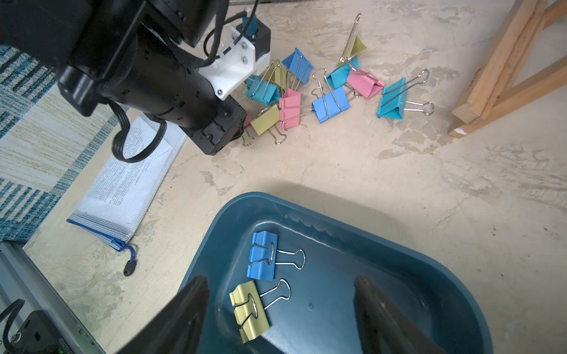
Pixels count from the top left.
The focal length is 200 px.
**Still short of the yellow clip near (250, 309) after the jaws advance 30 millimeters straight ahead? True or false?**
True

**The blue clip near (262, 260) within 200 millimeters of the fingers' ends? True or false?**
True

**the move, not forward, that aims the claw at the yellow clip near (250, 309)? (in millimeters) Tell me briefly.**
That's 33 millimeters left and 132 millimeters down.

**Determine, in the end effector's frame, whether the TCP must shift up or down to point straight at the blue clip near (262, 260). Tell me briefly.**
Shift down.

